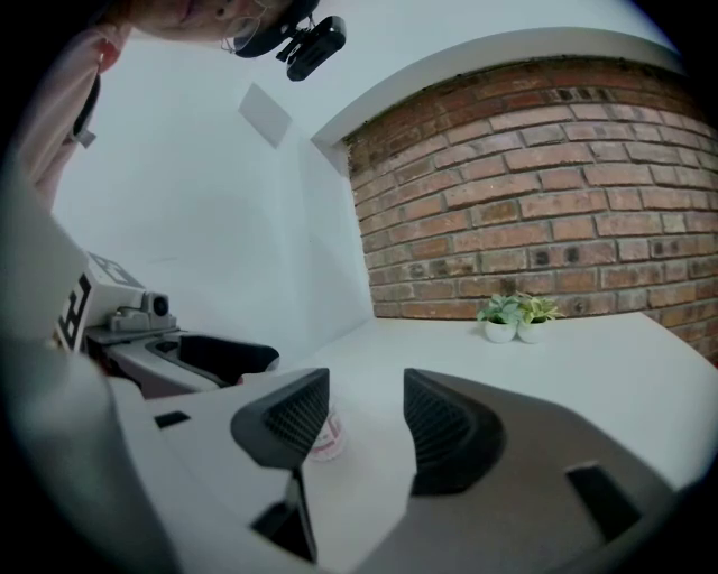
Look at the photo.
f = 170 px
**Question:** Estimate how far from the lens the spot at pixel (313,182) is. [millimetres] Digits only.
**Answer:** 473

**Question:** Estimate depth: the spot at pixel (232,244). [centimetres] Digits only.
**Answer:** 41.7

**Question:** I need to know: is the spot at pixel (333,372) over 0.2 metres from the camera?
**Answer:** yes

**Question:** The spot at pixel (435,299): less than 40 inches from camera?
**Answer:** yes

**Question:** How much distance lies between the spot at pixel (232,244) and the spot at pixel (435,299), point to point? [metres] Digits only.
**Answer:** 0.611

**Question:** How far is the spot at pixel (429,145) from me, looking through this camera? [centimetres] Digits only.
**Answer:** 38.0

